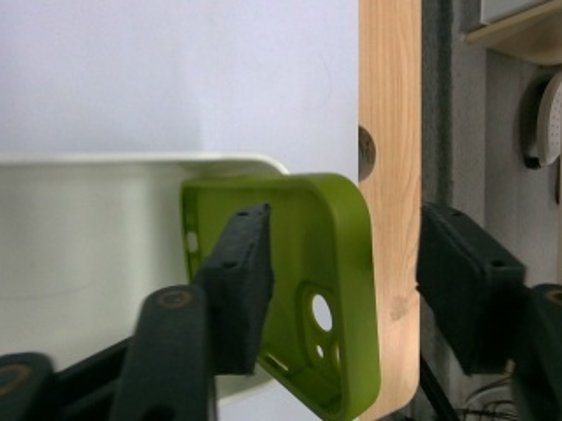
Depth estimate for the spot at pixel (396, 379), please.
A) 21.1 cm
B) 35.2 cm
B
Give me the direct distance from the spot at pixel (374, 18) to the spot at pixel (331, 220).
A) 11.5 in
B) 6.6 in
A
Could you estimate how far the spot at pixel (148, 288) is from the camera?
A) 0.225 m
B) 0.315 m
A
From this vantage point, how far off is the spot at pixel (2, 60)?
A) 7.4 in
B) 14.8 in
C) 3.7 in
A
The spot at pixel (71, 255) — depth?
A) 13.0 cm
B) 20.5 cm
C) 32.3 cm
B
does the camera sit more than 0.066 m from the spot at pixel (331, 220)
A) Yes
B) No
A
